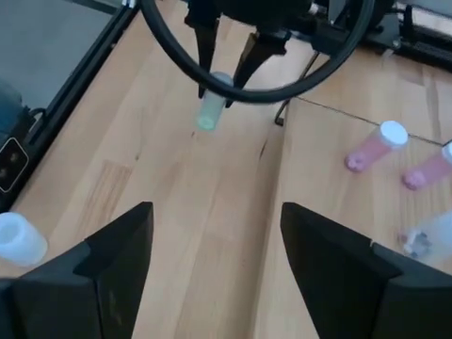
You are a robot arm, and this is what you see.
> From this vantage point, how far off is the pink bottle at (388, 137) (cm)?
Maybe 27.9 cm.
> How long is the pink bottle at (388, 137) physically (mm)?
Probably 65 mm.
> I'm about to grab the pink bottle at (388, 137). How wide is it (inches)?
About 0.9 in across.
